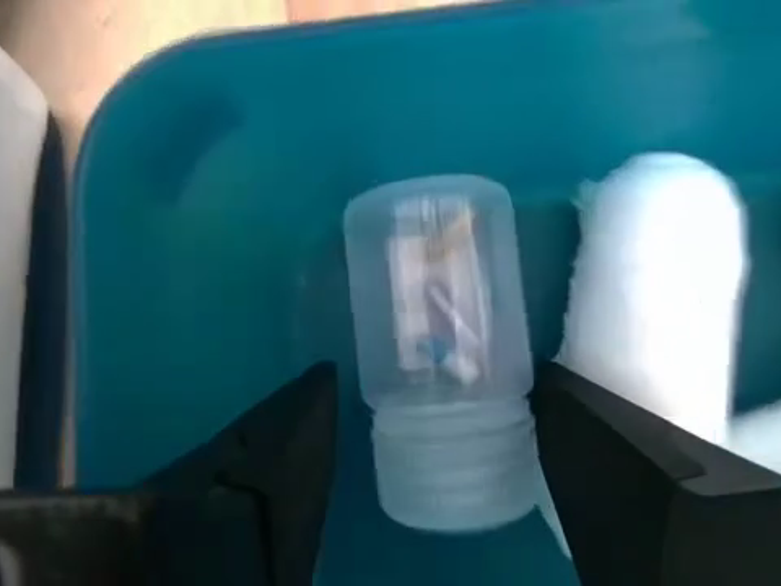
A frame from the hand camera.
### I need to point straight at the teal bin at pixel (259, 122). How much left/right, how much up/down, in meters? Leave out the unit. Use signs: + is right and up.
(-0.031, 0.053)

